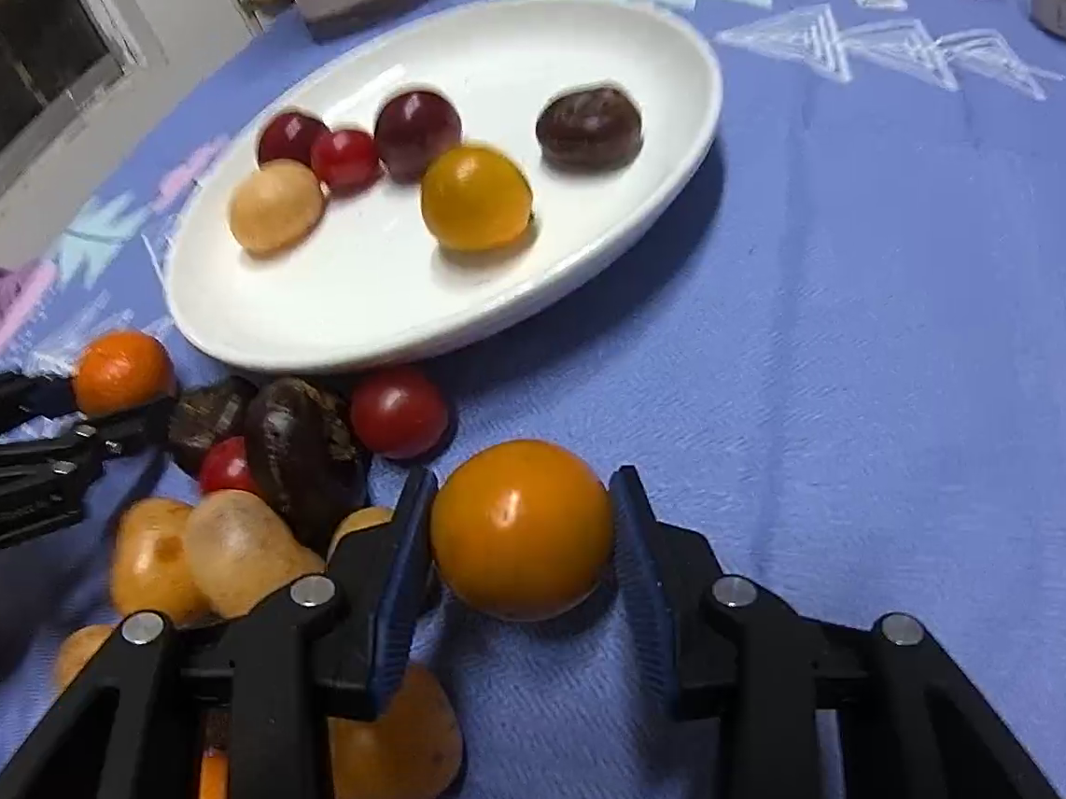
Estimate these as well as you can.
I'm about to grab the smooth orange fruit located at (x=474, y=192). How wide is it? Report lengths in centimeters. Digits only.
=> 3.7
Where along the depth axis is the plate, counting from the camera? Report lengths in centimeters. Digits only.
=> 21.0
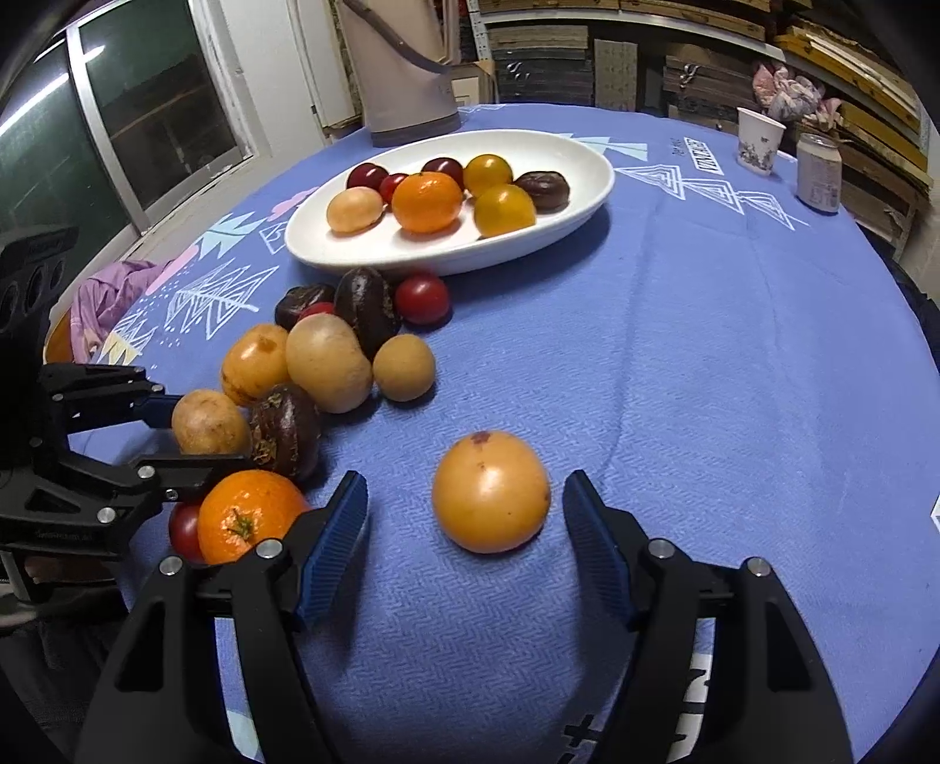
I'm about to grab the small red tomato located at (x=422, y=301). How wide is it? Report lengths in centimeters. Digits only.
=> 2.7
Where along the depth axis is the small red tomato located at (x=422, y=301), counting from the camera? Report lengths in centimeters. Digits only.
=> 17.3
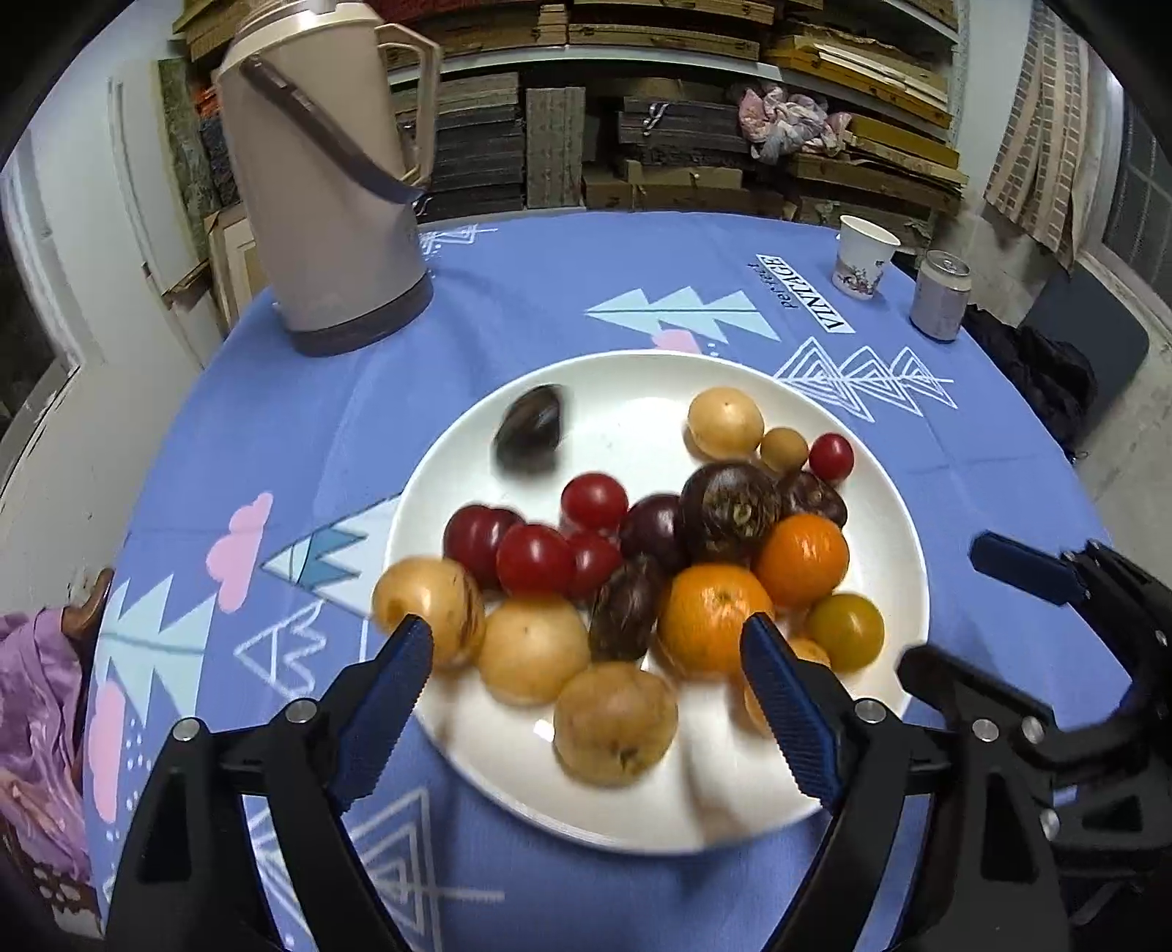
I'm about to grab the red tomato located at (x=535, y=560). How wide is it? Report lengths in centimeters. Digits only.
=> 2.9
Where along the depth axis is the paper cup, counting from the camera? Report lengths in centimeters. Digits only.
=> 35.2
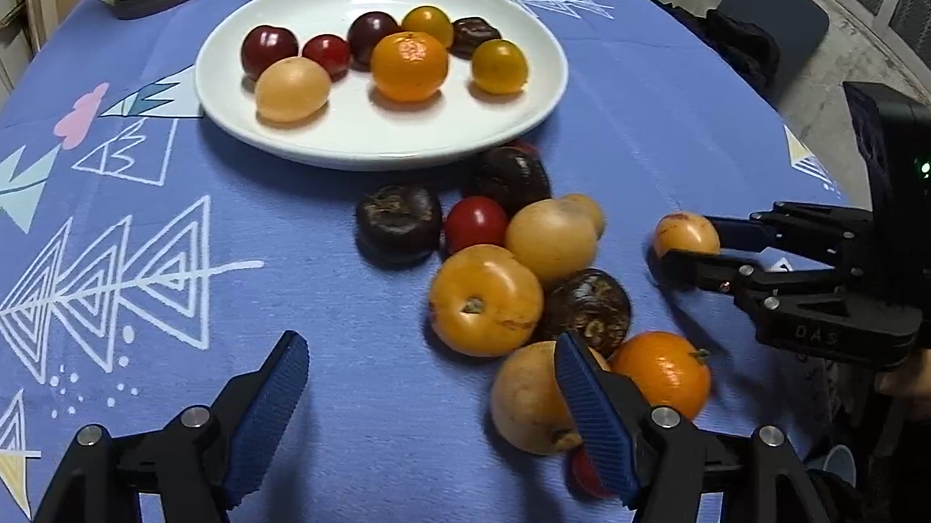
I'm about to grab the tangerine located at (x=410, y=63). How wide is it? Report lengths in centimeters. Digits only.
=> 4.6
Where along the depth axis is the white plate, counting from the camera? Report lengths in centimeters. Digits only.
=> 22.7
